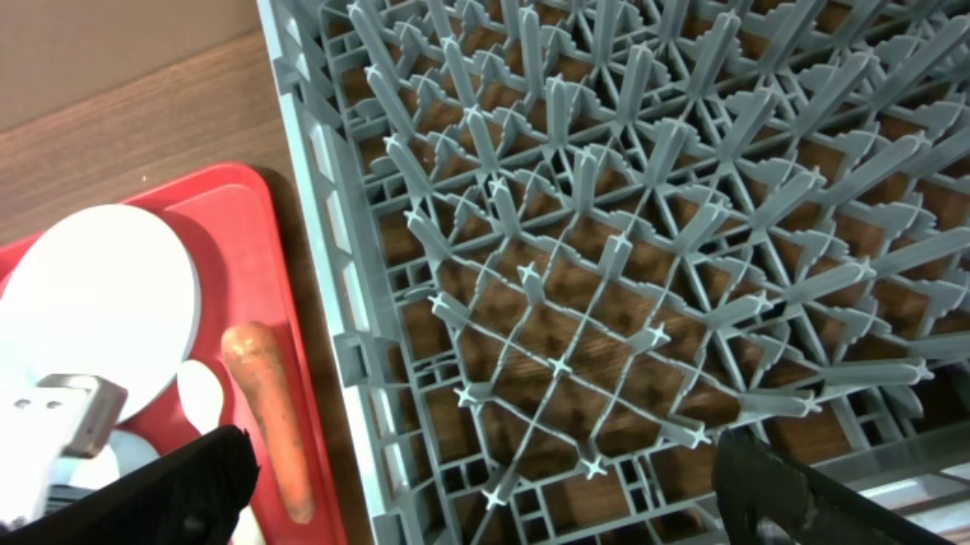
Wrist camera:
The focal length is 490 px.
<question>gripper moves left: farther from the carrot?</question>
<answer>nope</answer>
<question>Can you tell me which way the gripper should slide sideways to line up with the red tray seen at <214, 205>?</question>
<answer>left</answer>
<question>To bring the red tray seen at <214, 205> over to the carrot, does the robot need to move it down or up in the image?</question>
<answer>down</answer>
